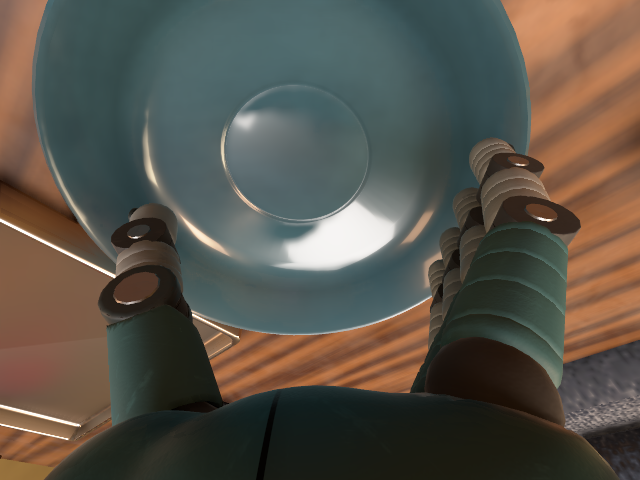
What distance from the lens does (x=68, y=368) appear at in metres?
0.429

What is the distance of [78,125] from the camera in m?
0.154

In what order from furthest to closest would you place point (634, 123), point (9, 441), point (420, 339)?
point (9, 441) → point (420, 339) → point (634, 123)

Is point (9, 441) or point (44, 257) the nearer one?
point (44, 257)

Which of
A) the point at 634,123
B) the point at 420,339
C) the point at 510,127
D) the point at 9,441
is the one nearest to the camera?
the point at 510,127

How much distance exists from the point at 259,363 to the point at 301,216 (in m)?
0.284

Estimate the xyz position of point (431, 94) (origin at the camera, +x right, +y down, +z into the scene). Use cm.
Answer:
(6.8, -8.8, 17.7)

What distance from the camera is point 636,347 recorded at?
40.3cm

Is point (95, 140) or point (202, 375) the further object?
point (95, 140)

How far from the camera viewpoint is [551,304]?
0.052 metres

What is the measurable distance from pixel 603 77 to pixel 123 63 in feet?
0.974

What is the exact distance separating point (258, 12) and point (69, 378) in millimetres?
568

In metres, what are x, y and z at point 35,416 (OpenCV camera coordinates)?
(-0.519, 0.322, 0.533)

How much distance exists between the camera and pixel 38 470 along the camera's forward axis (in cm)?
240.1

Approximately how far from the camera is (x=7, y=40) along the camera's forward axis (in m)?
0.181

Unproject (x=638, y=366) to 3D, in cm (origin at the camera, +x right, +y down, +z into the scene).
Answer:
(43.4, 17.2, 39.8)

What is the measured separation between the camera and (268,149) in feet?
0.719

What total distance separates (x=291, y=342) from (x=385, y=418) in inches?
15.32

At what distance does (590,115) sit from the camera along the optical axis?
0.693ft

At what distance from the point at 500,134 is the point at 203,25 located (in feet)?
0.555

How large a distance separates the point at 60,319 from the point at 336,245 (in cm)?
35.1

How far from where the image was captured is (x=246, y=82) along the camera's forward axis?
0.186m

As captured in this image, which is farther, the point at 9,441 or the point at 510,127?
the point at 9,441
